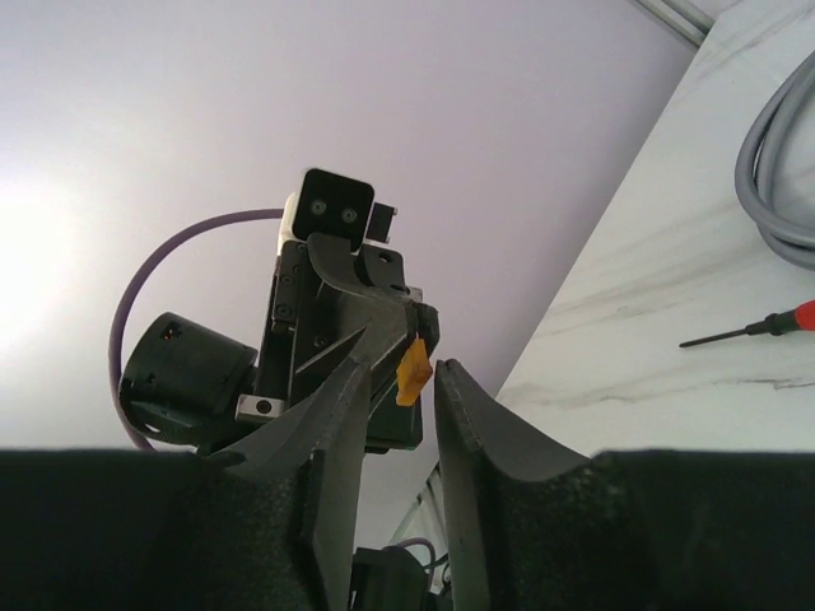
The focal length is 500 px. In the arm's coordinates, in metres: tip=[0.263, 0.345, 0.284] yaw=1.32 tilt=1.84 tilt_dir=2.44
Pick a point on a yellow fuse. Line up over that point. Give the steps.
Yellow fuse: at (414, 369)
Where the gripper would land: (402, 375)
Offset right in the picture ≈ 0.006 m
Offset up in the picture ≈ -0.006 m
Picture right, in the arm's axes = (cos(yaw), sin(yaw)) = (cos(1.32), sin(1.32)) = (0.248, 0.969)
Picture up, in the arm's axes = (-sin(yaw), cos(yaw)) = (-0.969, 0.248)
Move = offset right × picture right + offset up × picture up = 0.006 × (0.248, 0.969) + (-0.006) × (-0.969, 0.248) = (0.007, 0.004) m
Target = tip + move = (0.263, 0.345) + (0.007, 0.004) = (0.270, 0.349) m
Distance to move = √(0.007² + 0.004²) = 0.008 m
Lined up to begin with (within 0.02 m)? 0.008 < 0.02, so yes
